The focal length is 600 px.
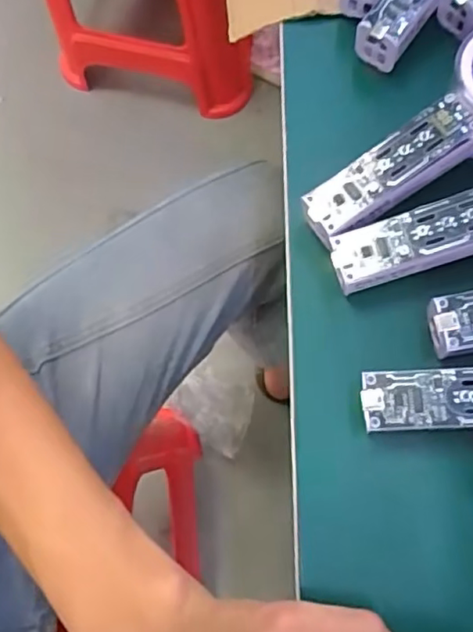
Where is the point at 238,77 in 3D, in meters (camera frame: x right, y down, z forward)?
(0.003, -0.478, 1.150)

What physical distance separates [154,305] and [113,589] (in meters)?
0.25

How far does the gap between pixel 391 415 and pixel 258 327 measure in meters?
0.45

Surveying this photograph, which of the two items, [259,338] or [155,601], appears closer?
[155,601]

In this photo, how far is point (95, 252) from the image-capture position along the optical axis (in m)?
0.52

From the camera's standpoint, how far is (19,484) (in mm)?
292

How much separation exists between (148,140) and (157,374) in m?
0.95

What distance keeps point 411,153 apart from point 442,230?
4.1 centimetres

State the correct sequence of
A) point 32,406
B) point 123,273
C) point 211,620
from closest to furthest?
point 211,620 → point 32,406 → point 123,273

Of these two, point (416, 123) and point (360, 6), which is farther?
point (360, 6)

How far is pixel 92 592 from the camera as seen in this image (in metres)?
0.29

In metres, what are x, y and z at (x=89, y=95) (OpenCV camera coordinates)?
(-0.331, -0.495, 1.303)

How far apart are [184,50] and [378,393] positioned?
3.167 feet

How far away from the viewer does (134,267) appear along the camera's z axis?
51.2cm

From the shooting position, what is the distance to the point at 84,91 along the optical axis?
1.30 metres

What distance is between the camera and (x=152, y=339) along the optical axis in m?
0.50

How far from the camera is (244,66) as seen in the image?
112.7cm

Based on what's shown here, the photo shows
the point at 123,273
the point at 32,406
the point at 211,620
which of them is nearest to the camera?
the point at 211,620

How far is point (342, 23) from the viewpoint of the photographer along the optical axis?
35.1 centimetres

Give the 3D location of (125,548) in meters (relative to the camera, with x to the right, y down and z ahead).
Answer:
(-0.051, 0.106, 0.293)

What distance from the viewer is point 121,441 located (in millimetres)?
506

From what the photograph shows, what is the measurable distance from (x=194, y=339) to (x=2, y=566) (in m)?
0.22
